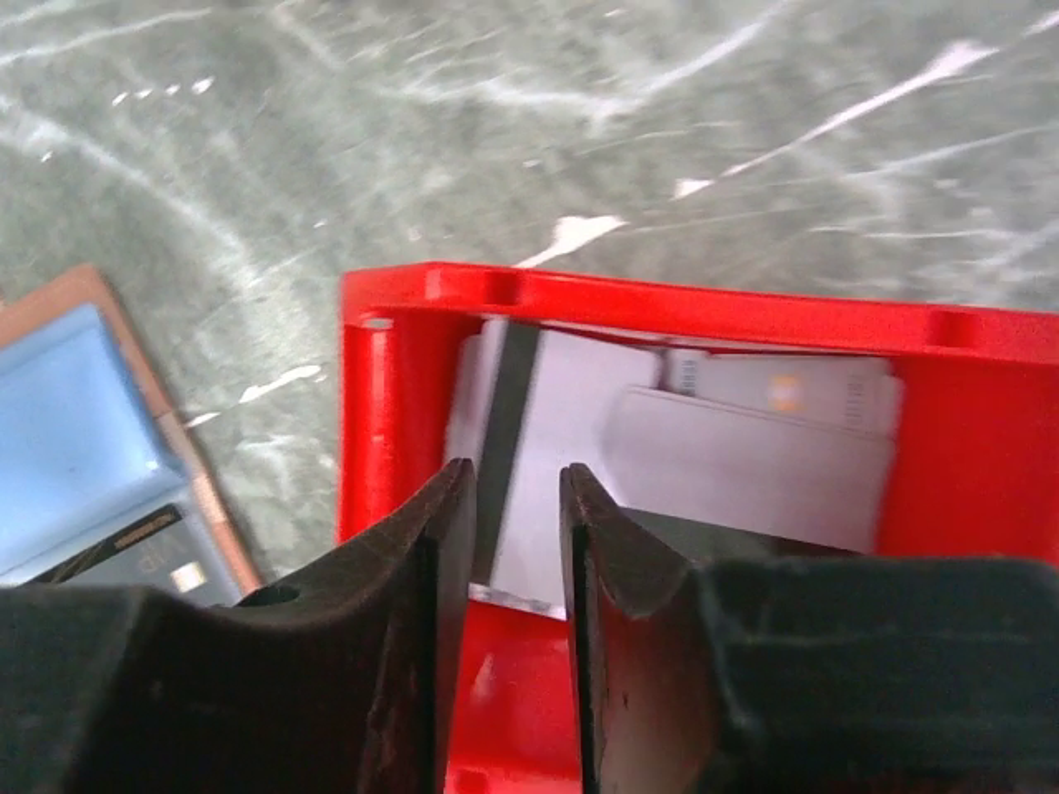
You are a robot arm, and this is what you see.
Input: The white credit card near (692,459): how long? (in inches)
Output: 3.4
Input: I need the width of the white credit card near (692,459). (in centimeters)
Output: 3.8
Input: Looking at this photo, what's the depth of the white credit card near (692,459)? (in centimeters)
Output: 20.8
